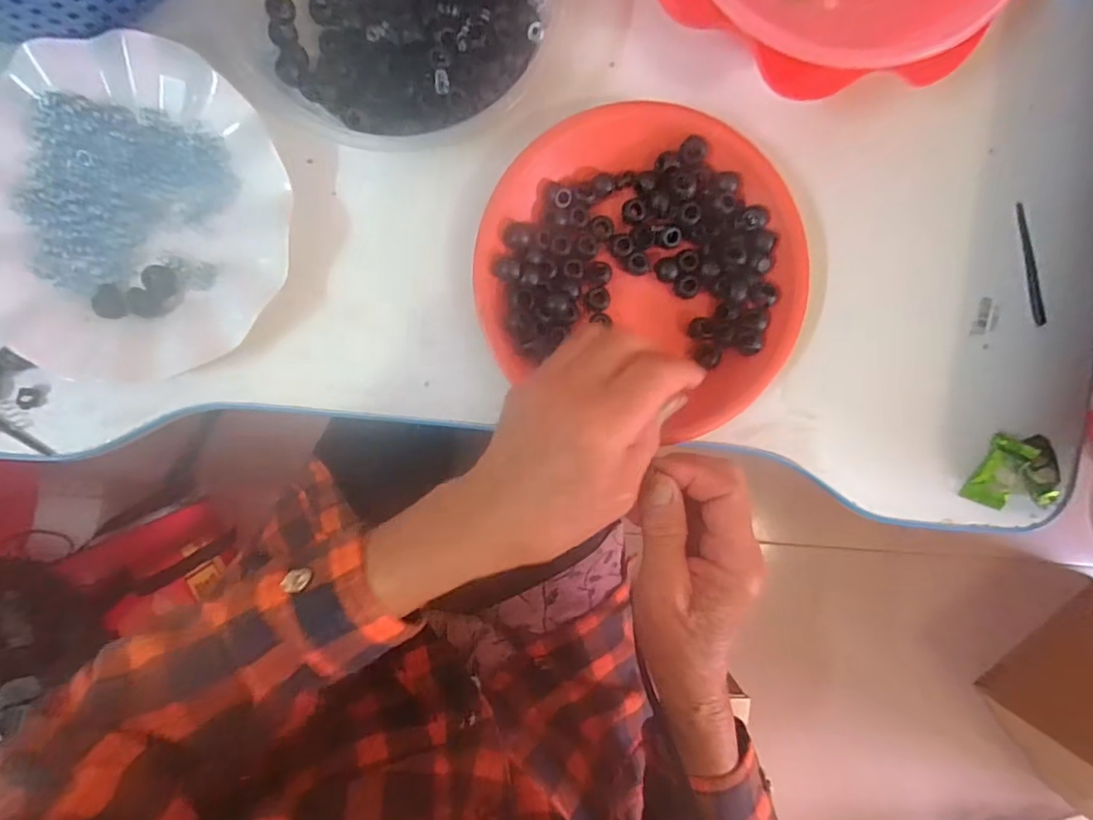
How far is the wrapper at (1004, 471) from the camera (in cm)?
36.6
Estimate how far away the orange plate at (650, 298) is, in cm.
33.4
